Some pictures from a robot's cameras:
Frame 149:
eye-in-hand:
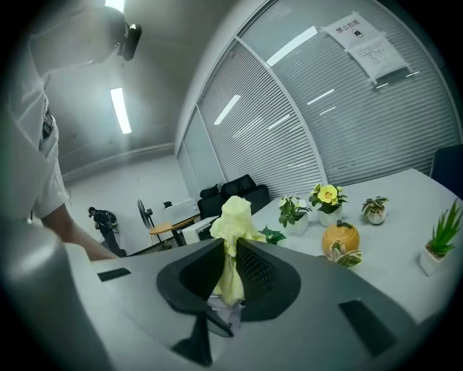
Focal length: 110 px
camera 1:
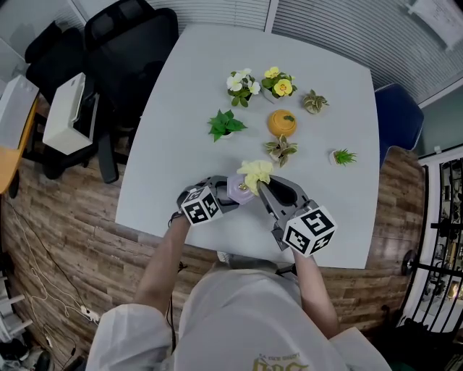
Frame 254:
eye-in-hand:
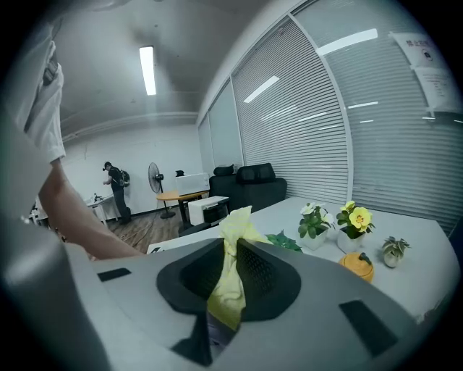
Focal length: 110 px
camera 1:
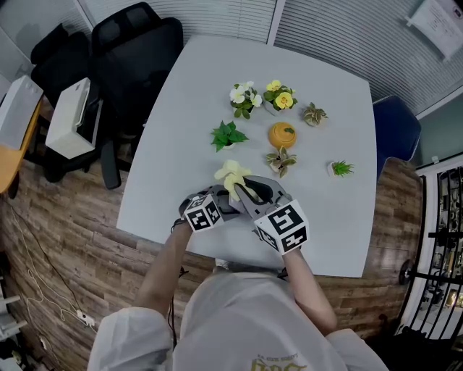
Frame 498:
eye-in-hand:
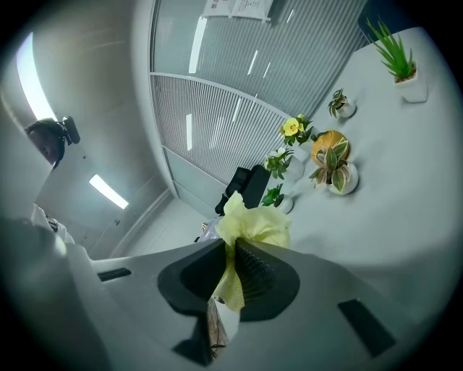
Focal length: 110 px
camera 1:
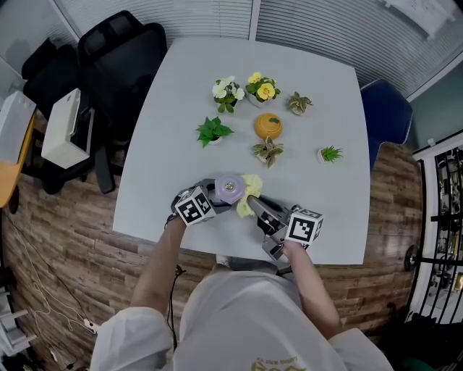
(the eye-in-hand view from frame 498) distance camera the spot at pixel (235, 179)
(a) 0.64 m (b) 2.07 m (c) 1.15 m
c
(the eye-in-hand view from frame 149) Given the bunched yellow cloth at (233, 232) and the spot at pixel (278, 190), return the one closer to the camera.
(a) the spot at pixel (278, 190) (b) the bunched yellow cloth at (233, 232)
b
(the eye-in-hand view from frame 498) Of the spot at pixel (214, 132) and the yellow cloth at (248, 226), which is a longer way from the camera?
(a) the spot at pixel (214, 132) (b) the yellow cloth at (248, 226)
a
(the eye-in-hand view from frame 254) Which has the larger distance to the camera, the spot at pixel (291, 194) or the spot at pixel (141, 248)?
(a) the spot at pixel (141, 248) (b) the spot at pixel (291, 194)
a
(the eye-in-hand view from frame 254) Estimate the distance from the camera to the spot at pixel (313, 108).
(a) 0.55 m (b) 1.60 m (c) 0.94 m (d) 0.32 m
a
